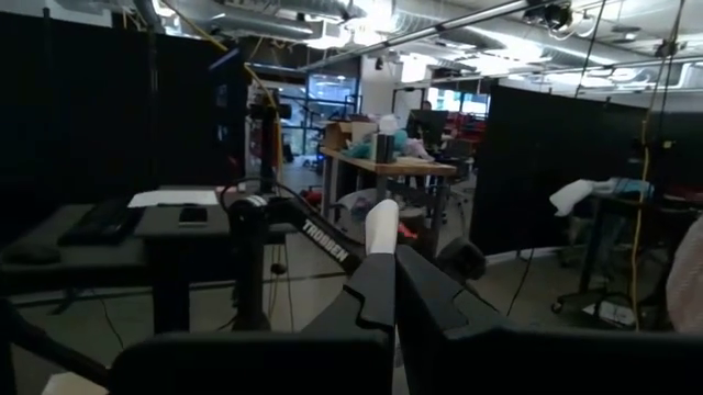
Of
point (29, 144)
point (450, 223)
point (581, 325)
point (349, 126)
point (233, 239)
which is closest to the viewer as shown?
point (233, 239)

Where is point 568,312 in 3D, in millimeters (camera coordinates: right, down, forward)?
(1610, 854, 2654)

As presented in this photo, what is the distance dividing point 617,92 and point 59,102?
6.08m

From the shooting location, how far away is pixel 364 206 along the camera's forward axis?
3.32 meters

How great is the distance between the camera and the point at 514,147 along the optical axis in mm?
3177

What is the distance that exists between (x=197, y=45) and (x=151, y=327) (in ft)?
5.79

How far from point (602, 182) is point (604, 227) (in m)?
0.60

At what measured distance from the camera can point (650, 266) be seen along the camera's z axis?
2.33m

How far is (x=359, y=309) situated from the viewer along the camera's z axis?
66 millimetres

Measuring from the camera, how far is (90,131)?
83.50 inches

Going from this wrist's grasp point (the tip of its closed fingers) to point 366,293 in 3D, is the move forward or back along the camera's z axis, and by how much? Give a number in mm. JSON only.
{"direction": "back", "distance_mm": 37}

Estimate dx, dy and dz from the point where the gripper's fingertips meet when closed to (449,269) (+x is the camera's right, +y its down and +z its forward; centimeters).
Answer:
(13.1, 8.6, 41.8)

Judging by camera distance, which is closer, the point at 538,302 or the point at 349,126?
the point at 538,302

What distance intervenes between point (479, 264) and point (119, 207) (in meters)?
1.24

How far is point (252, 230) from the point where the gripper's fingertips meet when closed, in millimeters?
543

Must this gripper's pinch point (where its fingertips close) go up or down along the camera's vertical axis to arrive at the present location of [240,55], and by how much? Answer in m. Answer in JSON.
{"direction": "up", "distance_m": 0.390}

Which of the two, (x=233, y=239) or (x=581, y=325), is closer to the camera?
(x=233, y=239)

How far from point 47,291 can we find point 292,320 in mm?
1605

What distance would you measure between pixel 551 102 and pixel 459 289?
11.687 feet

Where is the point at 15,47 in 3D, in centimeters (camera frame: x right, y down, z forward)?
(-187.9, -83.9, 195.8)

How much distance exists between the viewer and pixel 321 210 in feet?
13.10

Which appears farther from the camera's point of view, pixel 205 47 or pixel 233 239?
pixel 205 47

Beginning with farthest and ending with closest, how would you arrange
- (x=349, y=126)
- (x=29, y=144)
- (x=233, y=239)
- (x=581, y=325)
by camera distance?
(x=349, y=126) > (x=581, y=325) > (x=29, y=144) > (x=233, y=239)

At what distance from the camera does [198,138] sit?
2.32 metres

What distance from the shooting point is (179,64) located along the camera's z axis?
2.22m

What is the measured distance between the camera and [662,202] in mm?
2012

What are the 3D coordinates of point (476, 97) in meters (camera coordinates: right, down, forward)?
(1.914, -1.602, 5.583)
